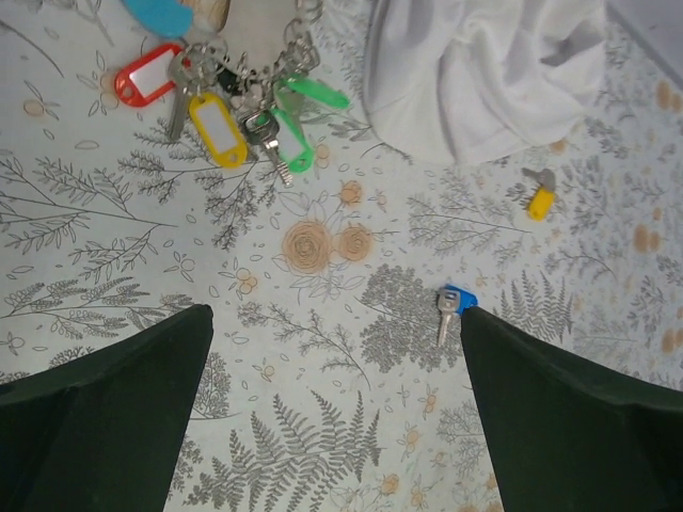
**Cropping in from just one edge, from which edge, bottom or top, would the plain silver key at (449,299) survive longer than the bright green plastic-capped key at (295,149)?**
Top.

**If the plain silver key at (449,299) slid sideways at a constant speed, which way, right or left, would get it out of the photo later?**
Left.

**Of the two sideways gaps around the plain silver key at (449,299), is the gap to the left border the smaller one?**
No.

